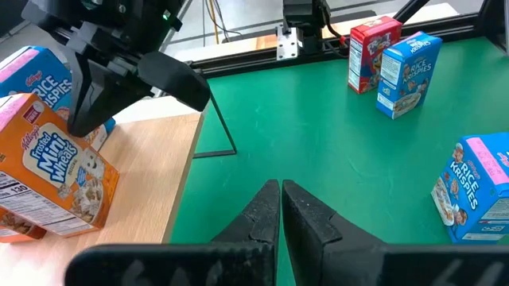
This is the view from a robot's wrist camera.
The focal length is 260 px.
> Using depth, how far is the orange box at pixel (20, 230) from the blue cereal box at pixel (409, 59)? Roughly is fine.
507 mm
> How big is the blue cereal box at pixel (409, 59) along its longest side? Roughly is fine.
135 mm
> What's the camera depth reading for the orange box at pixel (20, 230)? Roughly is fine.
245 mm
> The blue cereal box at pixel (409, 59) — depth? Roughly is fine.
368 mm
